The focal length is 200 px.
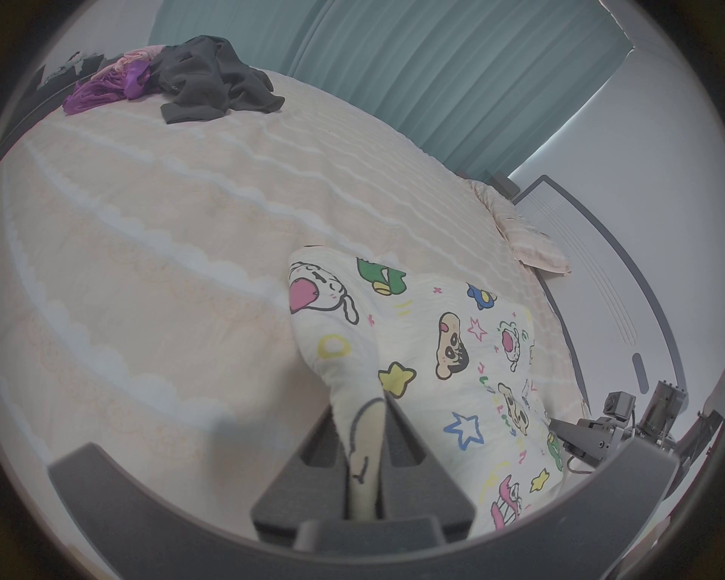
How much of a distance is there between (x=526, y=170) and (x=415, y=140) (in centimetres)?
87.1

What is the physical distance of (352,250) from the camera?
0.170m

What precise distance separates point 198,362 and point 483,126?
5.789ft

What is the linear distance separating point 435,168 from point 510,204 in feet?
2.139

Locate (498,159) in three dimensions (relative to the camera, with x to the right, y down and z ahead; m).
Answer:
(1.078, -1.033, 1.170)

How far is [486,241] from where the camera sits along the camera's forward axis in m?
0.477

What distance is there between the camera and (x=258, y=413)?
79 millimetres

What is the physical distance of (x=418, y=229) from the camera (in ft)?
0.872

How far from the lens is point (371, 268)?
5.26 inches

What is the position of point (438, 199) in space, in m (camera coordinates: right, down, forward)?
(0.184, -0.217, 0.426)

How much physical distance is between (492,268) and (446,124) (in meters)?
1.280

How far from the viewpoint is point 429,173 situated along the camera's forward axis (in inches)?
22.76

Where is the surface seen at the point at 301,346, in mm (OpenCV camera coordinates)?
(-31, 29, 96)

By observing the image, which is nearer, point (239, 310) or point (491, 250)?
point (239, 310)

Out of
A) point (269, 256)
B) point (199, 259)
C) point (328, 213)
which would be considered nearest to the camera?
point (199, 259)

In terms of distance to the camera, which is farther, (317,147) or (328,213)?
(317,147)

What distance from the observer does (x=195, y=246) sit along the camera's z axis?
10.0 cm

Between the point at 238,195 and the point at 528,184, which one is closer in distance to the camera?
the point at 238,195

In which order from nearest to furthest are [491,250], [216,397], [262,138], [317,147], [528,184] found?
[216,397], [262,138], [317,147], [491,250], [528,184]

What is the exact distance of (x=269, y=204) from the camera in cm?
14.8

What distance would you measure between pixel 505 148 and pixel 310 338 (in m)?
1.860

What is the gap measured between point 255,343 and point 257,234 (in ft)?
0.261

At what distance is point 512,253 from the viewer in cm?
62.4
